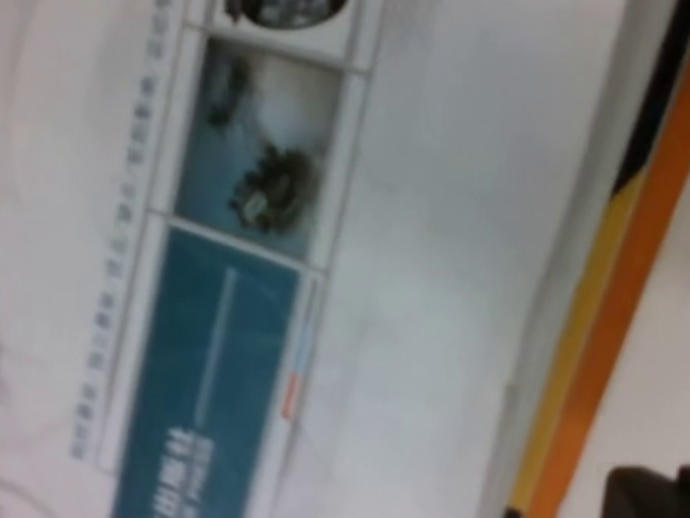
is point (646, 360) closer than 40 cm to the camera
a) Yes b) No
a
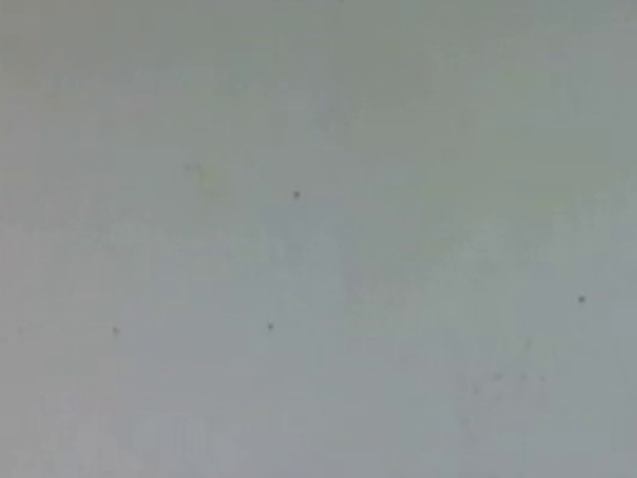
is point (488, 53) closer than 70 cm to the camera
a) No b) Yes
b
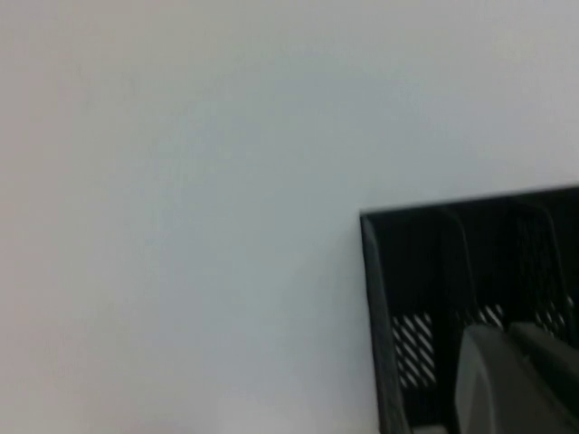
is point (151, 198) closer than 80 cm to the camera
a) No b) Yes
b
